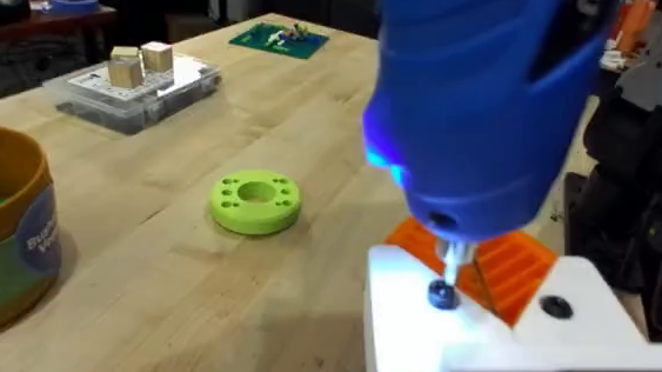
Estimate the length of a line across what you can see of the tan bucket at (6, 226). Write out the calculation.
Actual size ≈ 13.2 cm
Edge pixels: (19, 132), (19, 317)
Size in pixels = 317 − 132 = 185 px
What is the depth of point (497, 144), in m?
0.10
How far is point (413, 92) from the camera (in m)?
0.10
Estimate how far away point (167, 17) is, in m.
1.97
